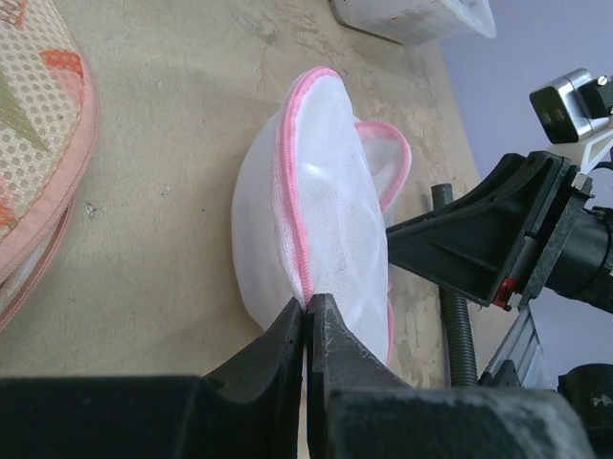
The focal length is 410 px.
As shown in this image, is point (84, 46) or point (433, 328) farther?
point (433, 328)

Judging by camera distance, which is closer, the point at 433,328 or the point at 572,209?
the point at 572,209

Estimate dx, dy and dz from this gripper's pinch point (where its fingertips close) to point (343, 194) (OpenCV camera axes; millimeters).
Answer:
(13, -41, 27)

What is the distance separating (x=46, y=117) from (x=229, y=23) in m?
0.171

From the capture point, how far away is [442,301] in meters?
0.412

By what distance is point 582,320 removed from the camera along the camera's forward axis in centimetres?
63.7

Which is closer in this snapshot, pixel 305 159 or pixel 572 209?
pixel 305 159

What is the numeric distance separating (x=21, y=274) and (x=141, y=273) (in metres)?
0.054

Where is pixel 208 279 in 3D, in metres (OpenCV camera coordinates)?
(-0.048, 0.025, 0.208)

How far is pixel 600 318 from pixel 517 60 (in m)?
0.435

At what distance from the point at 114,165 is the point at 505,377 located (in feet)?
1.607

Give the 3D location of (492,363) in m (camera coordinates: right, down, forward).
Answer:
(0.230, 0.166, 0.490)

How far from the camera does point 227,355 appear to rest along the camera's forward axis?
0.674ft

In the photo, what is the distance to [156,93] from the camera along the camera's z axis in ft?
0.703

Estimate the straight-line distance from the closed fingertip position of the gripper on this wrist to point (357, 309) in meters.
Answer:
0.028

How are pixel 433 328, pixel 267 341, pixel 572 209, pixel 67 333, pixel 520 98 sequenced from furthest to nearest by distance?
pixel 520 98
pixel 433 328
pixel 572 209
pixel 67 333
pixel 267 341

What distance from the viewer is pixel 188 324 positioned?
0.636ft

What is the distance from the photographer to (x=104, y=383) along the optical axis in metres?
0.035

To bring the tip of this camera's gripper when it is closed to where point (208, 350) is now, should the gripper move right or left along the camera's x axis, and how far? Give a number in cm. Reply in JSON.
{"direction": "left", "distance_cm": 4.9}

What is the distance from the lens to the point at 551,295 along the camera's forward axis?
2.166 feet

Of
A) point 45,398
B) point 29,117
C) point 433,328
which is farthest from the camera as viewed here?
point 433,328

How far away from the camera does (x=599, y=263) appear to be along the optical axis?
242mm

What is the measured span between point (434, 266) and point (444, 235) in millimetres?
22

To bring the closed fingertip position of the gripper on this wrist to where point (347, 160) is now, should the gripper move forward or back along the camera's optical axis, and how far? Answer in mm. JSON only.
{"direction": "forward", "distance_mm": 35}

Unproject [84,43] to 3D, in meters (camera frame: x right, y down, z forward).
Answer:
(-0.099, -0.083, 0.191)

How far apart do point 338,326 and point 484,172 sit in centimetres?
65.4

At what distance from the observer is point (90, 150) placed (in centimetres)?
14.9
